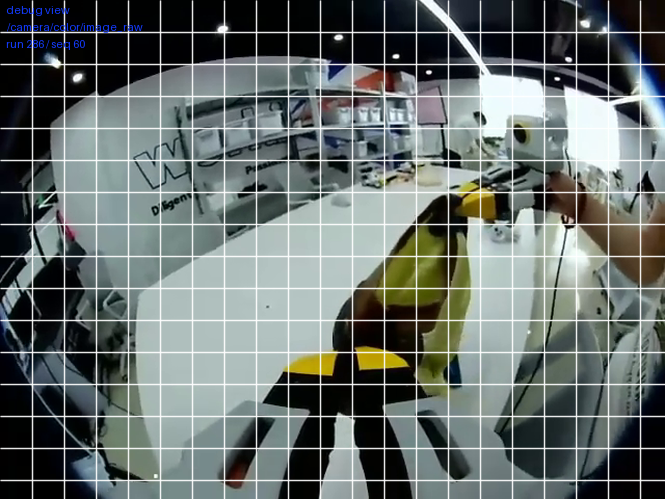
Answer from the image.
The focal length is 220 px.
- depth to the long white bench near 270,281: 0.7 m
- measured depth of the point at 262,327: 0.5 m
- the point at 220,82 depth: 1.9 m
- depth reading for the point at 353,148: 3.1 m
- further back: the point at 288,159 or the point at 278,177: the point at 288,159
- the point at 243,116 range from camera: 2.3 m
